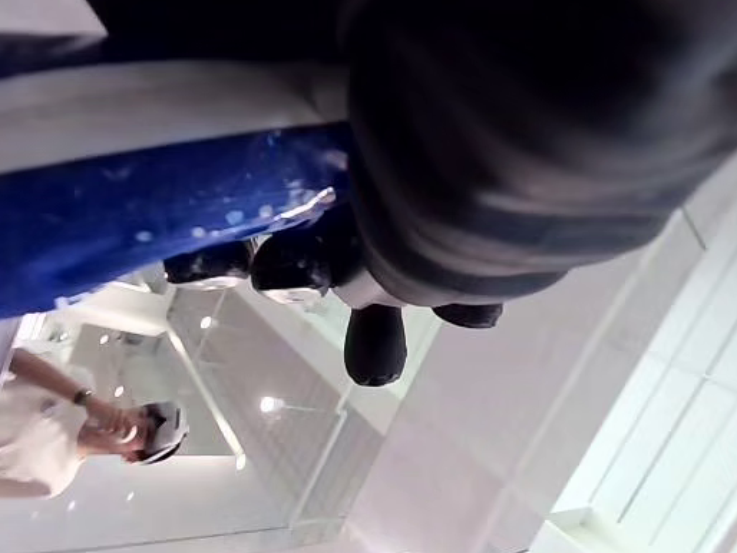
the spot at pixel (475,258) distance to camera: 3 inches
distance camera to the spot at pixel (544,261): 3 inches
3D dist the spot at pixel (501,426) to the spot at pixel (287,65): 41 inches
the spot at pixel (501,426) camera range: 39 inches
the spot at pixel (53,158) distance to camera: 3 inches
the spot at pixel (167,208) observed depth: 3 inches
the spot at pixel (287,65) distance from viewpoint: 3 inches
